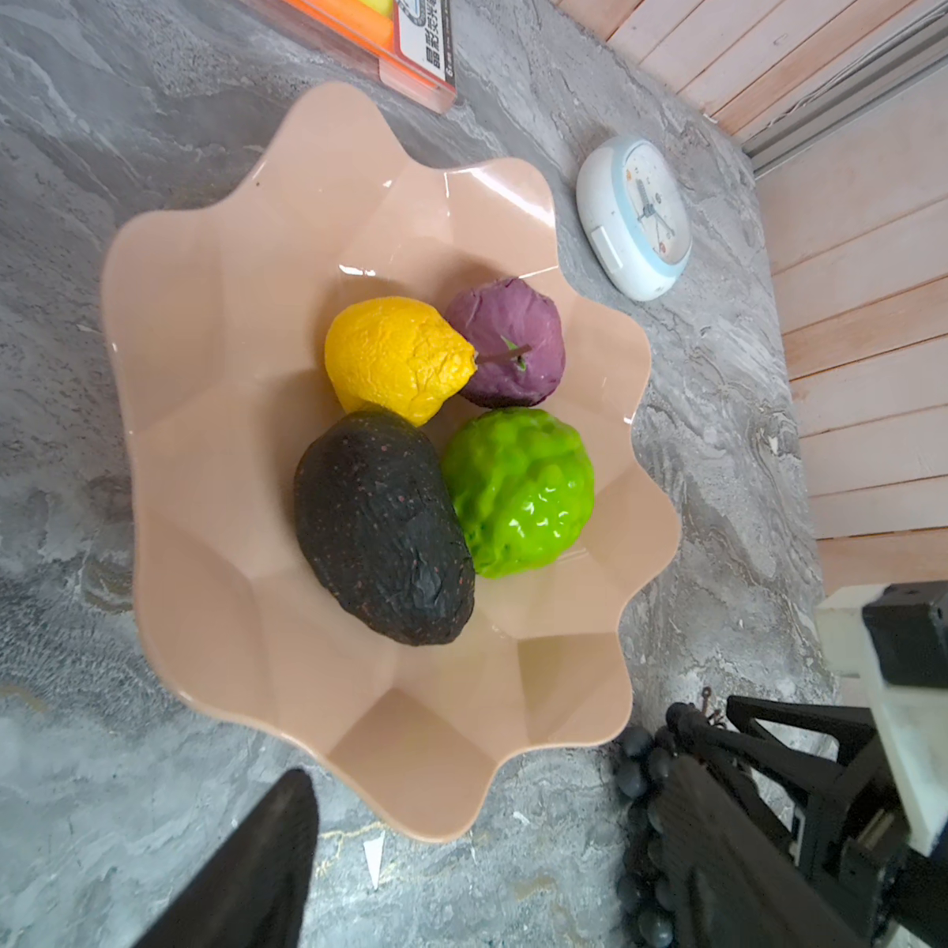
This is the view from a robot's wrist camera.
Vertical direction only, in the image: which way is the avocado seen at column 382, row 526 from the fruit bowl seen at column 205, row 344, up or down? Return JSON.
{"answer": "down"}

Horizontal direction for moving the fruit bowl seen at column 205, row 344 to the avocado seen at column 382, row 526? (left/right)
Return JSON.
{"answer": "right"}

